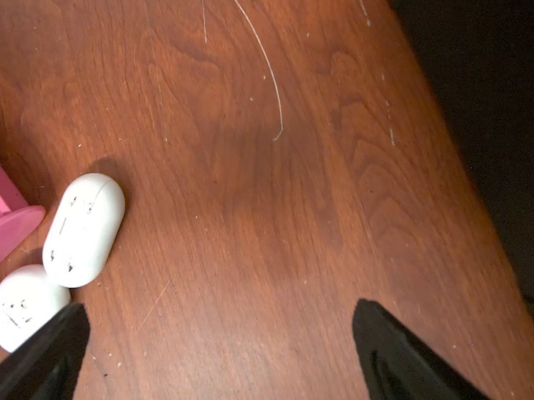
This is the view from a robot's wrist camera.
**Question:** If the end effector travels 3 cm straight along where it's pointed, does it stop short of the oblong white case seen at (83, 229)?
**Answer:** yes

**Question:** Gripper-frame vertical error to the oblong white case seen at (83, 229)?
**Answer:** 2.3 cm down

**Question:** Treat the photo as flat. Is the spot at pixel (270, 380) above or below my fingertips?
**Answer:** below

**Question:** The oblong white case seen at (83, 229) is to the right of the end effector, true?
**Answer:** no

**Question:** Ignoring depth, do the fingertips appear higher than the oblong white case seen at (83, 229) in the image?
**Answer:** no

